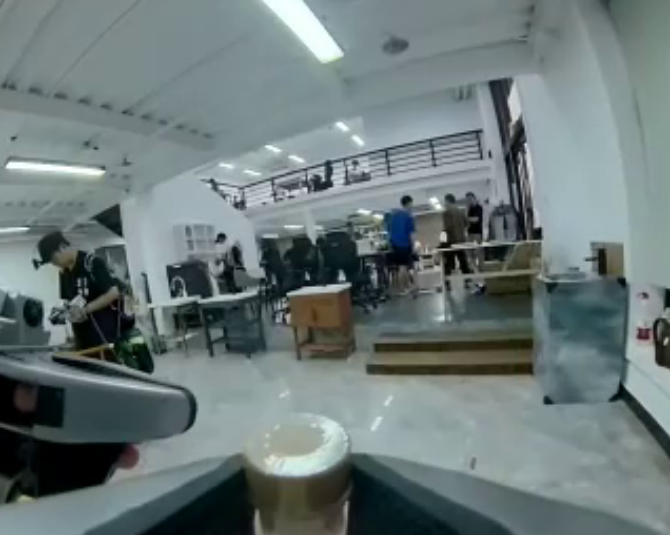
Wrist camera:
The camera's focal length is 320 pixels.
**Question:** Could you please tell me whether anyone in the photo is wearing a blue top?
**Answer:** Yes, a person standing in the background is wearing a blue top.

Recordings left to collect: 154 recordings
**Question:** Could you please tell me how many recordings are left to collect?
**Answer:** There are 154 recordings left to collect.

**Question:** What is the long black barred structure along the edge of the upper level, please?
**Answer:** A railing

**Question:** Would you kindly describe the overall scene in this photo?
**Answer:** This is a bright indoor workspace with a shiny floor, pale walls and an upper level at the back. Several people are standing around among tables and chairs, and a small wooden cabinet stands near some low steps. In the foreground, a rounded tan object sits between dark gripper parts.

**Question:** Estimate the true distance between the cap at (298, 462) and point (304, 270). Answer in m.
**Answer:** 4.25 m.

**Question:** How far is point (521, 314) located from point (559, 66) (m)?
**Answer:** 2.31 m.

